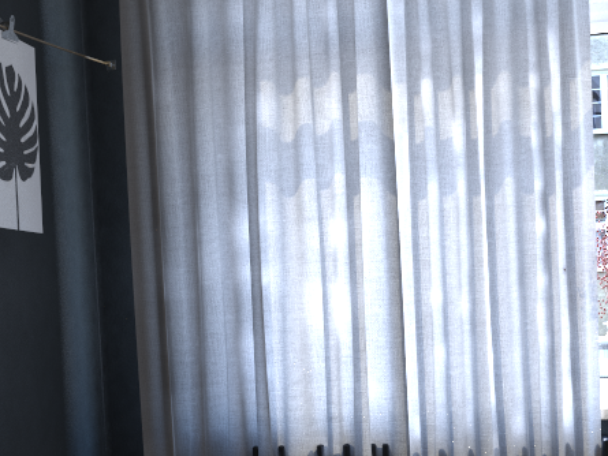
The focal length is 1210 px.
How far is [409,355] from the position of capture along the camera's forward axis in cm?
414

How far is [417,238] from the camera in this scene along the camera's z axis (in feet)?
13.5

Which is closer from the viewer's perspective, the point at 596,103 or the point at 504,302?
the point at 504,302

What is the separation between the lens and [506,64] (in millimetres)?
4135

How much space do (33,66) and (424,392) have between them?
1.66 metres

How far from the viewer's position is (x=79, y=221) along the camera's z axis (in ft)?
14.4

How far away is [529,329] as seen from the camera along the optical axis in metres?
4.05

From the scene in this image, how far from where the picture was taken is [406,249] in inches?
163

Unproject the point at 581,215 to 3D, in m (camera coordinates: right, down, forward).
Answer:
(0.91, -0.04, 4.05)

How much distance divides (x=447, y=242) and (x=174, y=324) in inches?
40.0

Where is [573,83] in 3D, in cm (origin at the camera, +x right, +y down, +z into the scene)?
(88, -46, 406)

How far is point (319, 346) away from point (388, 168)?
0.66 m

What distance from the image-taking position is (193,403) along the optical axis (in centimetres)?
425

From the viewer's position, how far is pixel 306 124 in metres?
4.27

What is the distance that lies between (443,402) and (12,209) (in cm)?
160

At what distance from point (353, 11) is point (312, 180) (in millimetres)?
585

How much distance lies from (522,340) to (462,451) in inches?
16.7

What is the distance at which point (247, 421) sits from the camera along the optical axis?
14.0ft

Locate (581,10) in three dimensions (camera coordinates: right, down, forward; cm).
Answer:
(91, -71, 411)
